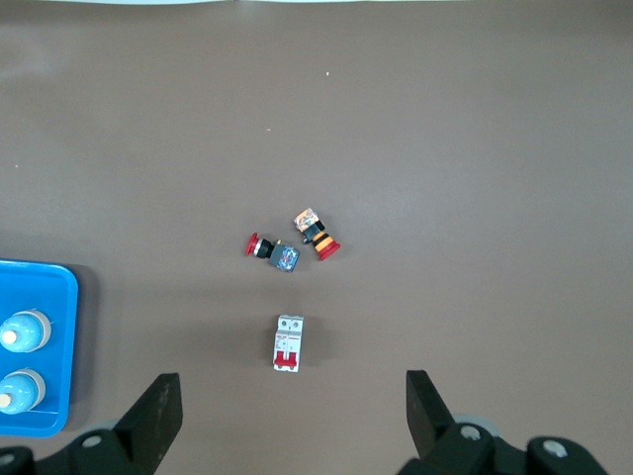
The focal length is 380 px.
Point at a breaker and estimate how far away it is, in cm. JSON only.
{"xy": [287, 343], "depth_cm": 53.8}
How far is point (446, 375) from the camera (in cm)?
60.0
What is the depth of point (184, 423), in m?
0.605
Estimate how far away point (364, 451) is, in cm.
60.2
